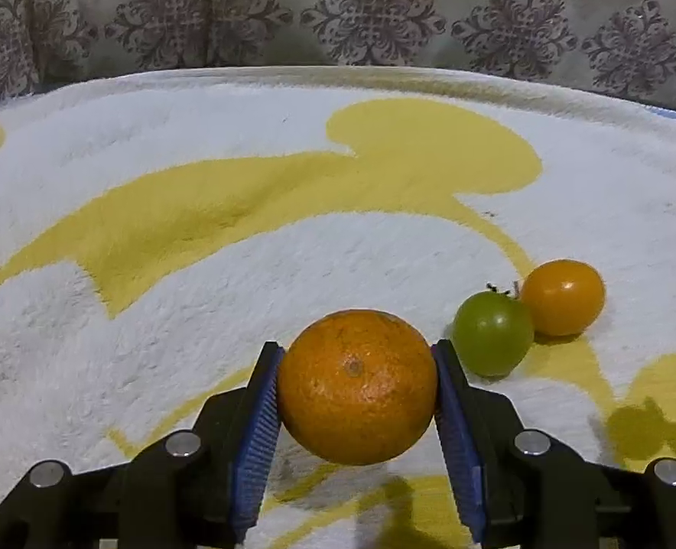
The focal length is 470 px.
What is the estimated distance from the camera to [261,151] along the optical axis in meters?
0.29

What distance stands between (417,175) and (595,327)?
0.14 metres

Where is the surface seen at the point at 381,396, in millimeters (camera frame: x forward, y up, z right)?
(99, -26, 9)

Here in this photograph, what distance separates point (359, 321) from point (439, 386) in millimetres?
24

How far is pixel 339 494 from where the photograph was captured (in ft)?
0.51

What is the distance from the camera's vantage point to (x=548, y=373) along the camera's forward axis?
0.19m

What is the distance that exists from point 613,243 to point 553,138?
12.5 centimetres

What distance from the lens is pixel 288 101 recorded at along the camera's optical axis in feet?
1.14

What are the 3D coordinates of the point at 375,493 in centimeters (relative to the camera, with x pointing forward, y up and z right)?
(15.5, -7.8, 1.2)

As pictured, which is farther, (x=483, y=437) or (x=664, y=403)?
(x=664, y=403)

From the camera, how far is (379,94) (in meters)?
0.36

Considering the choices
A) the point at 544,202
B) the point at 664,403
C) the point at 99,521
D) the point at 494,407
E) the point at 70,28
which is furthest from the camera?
the point at 70,28

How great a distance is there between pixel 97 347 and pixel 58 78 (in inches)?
15.42

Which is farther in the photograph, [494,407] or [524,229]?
[524,229]

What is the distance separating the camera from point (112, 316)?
193 mm

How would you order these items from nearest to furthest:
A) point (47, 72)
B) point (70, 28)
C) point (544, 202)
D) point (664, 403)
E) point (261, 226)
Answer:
point (664, 403) < point (261, 226) < point (544, 202) < point (70, 28) < point (47, 72)

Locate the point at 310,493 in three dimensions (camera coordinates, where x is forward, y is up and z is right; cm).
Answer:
(15.4, -7.8, -1.0)

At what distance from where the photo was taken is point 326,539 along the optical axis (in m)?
0.14

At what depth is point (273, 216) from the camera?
24.9 cm

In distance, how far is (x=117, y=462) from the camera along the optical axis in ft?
0.49

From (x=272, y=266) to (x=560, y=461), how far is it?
0.17m

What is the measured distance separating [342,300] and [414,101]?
0.22 metres

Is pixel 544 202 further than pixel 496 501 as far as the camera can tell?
Yes
